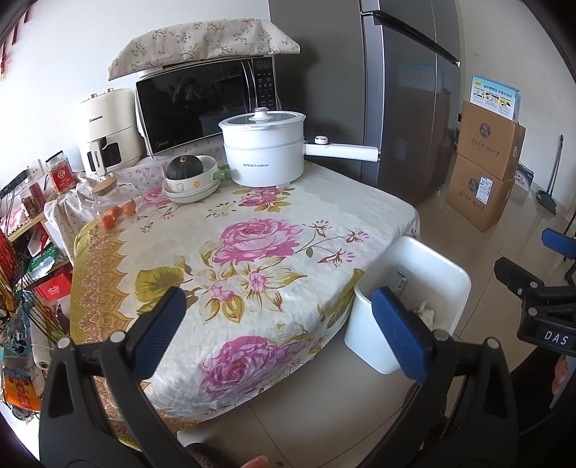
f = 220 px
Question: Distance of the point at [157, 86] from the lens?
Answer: ~18.4 inches

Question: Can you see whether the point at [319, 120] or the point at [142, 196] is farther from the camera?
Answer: The point at [319, 120]

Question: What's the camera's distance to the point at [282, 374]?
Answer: ~13.6 inches

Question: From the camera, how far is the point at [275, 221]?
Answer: ~18.3 inches

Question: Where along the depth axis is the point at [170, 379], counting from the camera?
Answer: ~8.3 inches

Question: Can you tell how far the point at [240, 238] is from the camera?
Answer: ~16.9 inches

